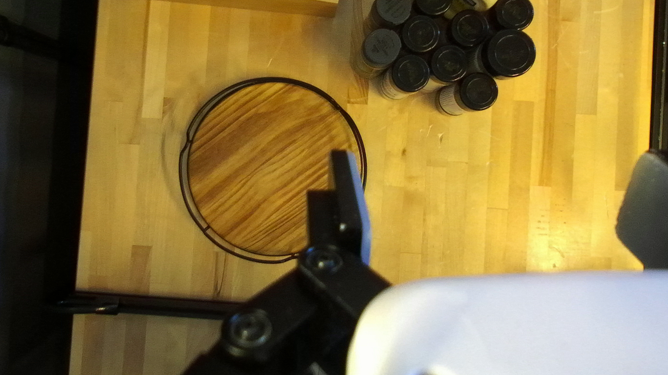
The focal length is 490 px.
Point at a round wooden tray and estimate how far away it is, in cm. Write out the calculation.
Position in the image: (265, 131)
Opposite edges: (202, 230), (329, 96)
Span in the image = √((329 − 202)² + (230 − 96)²) = 185 px
Physical span ≈ 24.4 cm
Distance from the camera = focal length × physical span ÷ span in the image = 490 × 24.4 ÷ 185 = 64.6 cm
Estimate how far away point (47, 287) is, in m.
0.860
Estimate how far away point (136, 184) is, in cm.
67.5
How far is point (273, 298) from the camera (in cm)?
10.2
